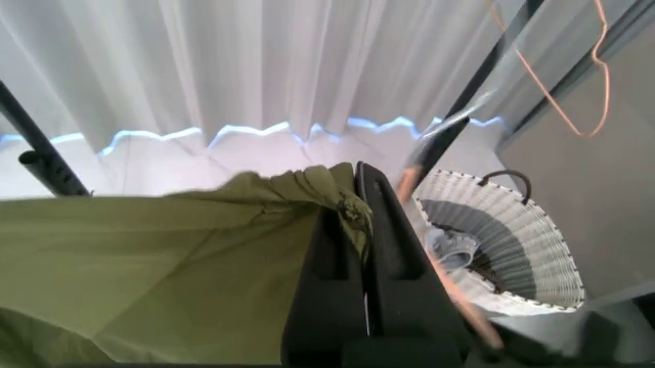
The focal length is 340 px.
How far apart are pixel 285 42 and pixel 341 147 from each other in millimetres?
559

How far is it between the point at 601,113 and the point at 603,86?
103 mm

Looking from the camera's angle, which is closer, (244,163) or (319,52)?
(319,52)

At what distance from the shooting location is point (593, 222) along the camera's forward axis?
1345mm

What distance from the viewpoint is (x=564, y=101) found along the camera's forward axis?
54.76 inches

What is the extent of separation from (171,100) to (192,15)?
15.23 inches

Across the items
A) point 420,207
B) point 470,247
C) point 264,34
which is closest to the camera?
point 470,247

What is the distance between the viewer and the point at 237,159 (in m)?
1.411

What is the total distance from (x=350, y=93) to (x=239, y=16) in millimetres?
514

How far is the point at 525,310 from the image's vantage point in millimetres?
833

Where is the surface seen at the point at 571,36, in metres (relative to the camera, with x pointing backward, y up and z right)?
(-1.338, 0.615, 1.004)

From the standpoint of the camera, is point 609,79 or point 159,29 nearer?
point 159,29

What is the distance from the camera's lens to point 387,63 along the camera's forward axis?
1.311 meters

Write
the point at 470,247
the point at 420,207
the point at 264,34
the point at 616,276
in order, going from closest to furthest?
the point at 470,247 → the point at 420,207 → the point at 264,34 → the point at 616,276

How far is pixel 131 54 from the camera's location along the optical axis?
3.485ft

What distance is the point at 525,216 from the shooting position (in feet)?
3.253

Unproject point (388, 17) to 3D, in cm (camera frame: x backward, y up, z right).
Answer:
(-113.0, 57.8, 21.8)

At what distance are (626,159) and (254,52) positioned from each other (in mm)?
1406

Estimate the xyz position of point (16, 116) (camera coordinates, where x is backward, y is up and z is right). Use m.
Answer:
(-0.415, 0.090, -0.387)

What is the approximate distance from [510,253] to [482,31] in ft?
2.656

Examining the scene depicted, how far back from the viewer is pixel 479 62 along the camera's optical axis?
1360mm

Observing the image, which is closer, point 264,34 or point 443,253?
point 443,253

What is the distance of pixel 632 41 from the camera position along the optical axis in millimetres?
1163
